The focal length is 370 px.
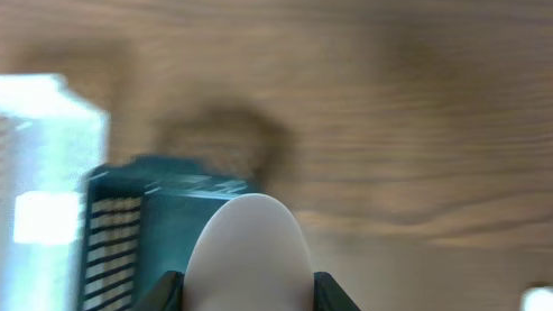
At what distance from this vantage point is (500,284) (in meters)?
0.312

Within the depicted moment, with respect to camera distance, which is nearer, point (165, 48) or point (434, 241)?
point (434, 241)

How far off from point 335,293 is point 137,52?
336mm

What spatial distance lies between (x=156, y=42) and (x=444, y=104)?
0.272 metres

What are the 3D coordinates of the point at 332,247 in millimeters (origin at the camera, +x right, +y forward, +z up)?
(48, 322, -81)

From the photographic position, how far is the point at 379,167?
1.073 ft

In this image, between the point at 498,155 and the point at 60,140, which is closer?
the point at 498,155

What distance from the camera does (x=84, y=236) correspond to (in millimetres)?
256

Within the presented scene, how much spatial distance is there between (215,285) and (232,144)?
0.821ft

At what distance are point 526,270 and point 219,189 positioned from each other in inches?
10.39

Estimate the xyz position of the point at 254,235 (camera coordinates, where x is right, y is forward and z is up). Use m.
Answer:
(-0.006, 0.098, -0.022)

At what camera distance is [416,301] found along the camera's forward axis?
0.314 meters

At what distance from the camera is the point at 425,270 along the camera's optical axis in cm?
31.6

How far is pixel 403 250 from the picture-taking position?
31.8 centimetres

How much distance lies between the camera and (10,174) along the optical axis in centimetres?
34.5

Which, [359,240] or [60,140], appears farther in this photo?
[60,140]

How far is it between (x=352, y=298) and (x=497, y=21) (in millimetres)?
269

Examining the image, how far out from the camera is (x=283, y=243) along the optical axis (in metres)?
0.099

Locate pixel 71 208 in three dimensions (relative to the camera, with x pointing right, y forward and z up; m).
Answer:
(-0.201, 0.337, -0.051)

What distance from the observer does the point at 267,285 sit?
0.302 ft

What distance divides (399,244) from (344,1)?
222 millimetres
